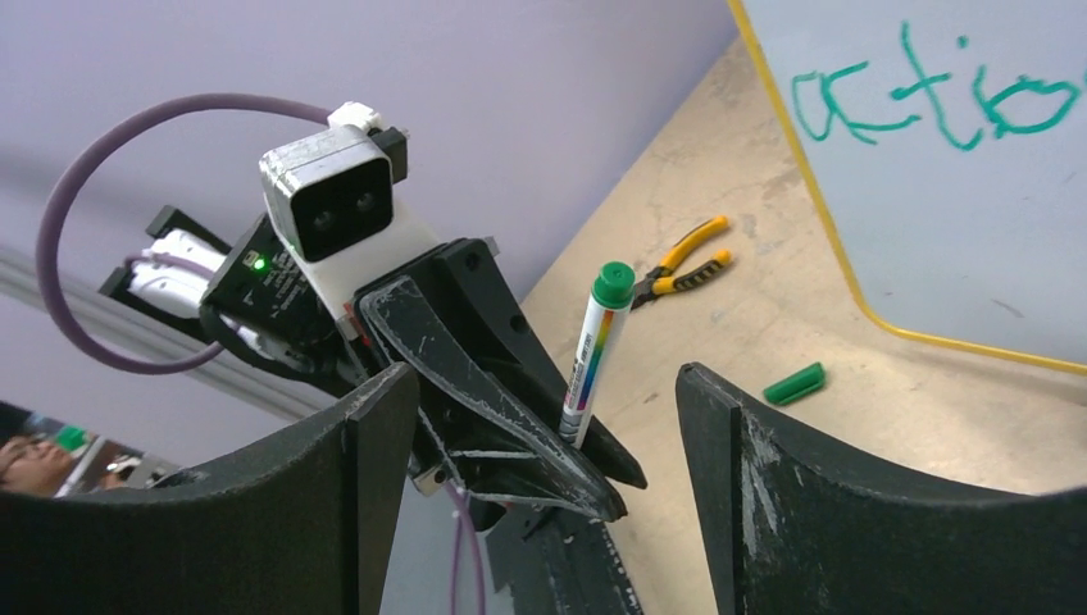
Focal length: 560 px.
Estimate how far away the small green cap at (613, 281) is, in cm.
14.0
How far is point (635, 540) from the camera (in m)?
0.41
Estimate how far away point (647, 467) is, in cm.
43.5
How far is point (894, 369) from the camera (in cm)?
32.3
